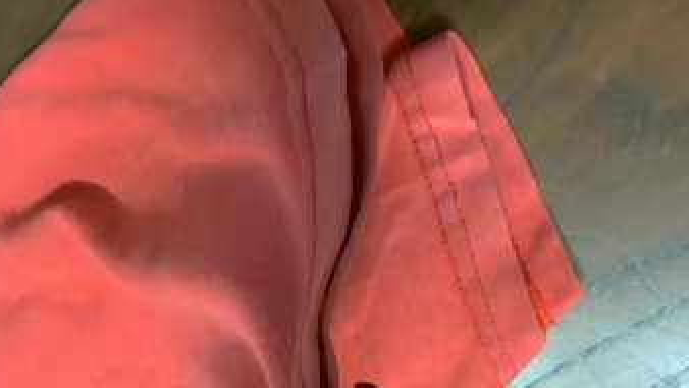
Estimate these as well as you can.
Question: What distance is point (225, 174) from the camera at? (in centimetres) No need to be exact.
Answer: 21 cm

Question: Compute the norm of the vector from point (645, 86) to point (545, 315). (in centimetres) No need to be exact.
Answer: 7 cm

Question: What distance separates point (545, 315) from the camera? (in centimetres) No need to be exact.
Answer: 20 cm

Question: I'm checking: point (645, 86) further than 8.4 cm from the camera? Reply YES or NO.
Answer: YES

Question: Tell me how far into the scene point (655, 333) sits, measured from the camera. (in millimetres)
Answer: 193 mm

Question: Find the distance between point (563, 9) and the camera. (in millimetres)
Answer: 181 mm

